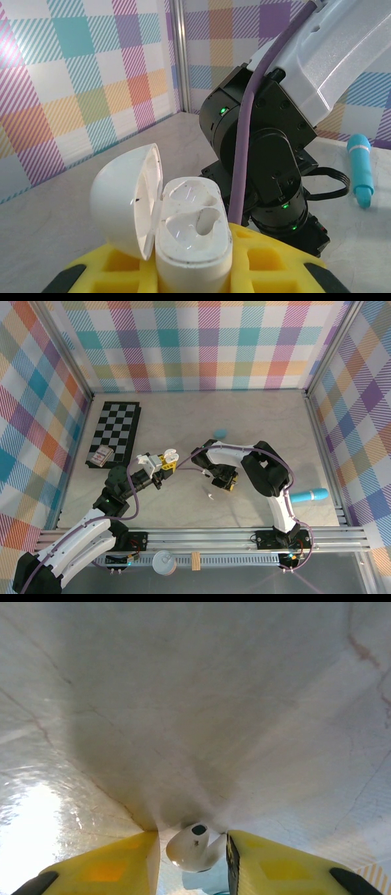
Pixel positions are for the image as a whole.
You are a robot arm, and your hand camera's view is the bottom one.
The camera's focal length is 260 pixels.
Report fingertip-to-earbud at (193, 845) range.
0.6 cm
